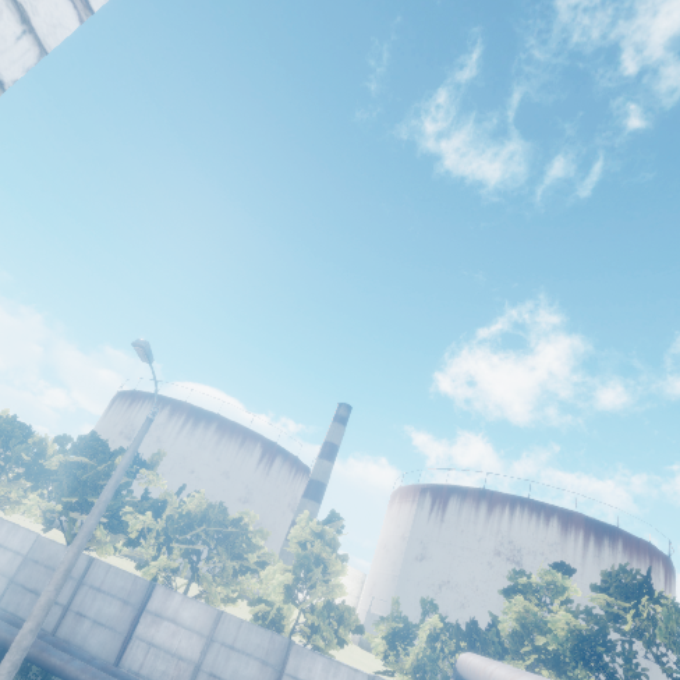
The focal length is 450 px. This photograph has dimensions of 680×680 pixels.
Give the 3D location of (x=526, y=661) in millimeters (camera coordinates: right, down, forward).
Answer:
(8518, 14826, 19470)

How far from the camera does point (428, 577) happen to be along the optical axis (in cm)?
7306

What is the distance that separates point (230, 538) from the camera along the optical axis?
19923 millimetres

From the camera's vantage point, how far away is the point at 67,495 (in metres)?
20.0

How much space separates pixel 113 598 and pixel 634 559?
82130 millimetres

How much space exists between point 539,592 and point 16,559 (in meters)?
24.4

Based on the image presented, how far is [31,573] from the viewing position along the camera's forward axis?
670 inches

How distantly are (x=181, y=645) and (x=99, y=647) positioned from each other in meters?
3.12

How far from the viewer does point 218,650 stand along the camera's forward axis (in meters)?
14.9

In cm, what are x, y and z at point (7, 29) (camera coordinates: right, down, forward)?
(-94, -87, 132)

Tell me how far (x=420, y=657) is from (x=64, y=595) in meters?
14.0

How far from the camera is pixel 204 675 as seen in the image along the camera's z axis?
573 inches

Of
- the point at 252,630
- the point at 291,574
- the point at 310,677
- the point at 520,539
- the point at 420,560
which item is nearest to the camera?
the point at 310,677

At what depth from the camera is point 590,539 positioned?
69.8 metres

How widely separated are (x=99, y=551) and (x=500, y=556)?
220 feet

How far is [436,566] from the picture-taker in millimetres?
73466

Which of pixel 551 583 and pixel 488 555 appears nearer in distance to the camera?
pixel 551 583

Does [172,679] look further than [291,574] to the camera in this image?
No

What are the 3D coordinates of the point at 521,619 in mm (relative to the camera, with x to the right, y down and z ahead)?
(8598, 13339, 20262)

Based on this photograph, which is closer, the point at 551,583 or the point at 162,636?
the point at 162,636

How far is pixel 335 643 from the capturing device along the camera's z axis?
16302 mm

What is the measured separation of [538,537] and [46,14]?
83173 mm

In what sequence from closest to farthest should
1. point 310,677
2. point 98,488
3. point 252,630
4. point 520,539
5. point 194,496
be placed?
point 310,677 → point 252,630 → point 98,488 → point 194,496 → point 520,539
